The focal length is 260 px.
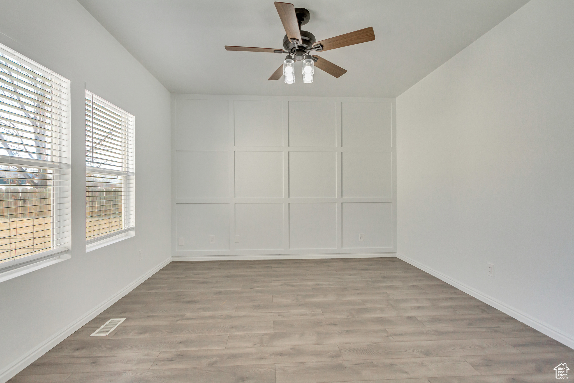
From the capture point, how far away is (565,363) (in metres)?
1.56

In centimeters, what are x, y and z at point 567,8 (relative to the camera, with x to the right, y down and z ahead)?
(192, -125, 175)

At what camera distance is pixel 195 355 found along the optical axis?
165 centimetres

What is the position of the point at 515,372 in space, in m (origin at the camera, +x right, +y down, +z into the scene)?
(1.33, 1.05, 1.49)

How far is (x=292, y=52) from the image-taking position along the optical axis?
222cm

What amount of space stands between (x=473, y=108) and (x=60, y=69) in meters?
3.54

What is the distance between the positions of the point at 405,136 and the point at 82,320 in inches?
168

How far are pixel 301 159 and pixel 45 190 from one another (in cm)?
300

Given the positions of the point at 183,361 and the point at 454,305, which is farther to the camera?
the point at 454,305

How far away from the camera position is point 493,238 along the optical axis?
2.34 meters

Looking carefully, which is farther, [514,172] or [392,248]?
[392,248]

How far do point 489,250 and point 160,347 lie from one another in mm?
2869

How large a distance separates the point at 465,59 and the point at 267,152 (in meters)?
2.64

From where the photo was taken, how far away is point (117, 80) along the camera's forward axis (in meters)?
2.53

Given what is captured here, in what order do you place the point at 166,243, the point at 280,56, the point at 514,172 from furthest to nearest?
1. the point at 166,243
2. the point at 280,56
3. the point at 514,172

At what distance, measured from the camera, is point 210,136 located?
3.93 metres

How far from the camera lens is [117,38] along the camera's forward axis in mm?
2455

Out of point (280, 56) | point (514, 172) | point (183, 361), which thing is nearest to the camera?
point (183, 361)

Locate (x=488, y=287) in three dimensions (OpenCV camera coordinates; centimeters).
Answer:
(188, 89, 239)

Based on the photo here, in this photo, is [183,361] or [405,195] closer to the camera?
[183,361]

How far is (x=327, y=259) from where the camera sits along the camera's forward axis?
3.93m

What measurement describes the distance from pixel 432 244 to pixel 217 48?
3362mm

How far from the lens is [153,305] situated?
2389 millimetres
